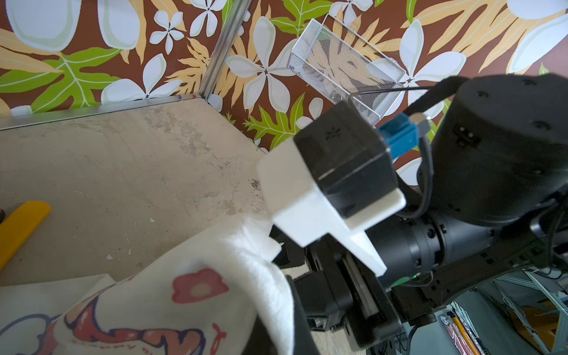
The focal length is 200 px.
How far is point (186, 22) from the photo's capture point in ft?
1.586

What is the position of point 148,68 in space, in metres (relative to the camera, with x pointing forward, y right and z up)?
(0.479, -0.322, 0.240)

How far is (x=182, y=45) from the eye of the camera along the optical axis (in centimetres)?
51.9

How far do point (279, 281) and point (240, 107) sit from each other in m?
0.724

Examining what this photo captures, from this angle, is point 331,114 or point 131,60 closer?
point 331,114

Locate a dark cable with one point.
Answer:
[428, 165]

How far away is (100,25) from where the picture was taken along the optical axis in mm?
341

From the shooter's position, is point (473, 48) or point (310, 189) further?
point (473, 48)

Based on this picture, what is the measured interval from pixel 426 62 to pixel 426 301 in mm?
527

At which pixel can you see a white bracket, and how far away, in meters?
(307, 212), 0.070 meters

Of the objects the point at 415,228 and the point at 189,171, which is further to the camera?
the point at 189,171

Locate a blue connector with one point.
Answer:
(397, 134)

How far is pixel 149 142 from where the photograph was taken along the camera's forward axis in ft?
1.380

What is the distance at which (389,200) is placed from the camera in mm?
77

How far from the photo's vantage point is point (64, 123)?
0.340 meters

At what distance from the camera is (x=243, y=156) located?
596 mm

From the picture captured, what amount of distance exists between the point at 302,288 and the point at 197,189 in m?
0.358

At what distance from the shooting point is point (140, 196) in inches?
13.24

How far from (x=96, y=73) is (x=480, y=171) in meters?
0.572

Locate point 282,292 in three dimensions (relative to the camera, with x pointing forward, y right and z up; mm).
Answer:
(71, 0, -39)
